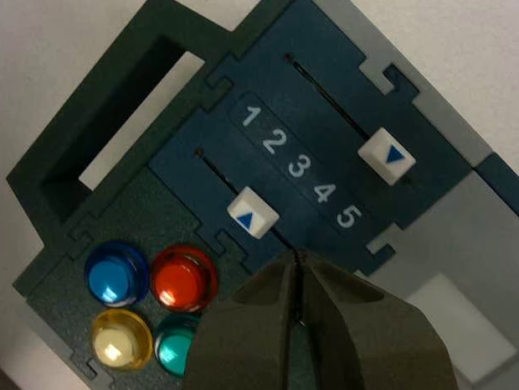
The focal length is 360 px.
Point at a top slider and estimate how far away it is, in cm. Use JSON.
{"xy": [386, 156], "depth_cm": 13.2}
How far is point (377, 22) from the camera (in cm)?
21.8
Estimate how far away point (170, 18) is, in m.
0.150
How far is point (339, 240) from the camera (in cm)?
15.4
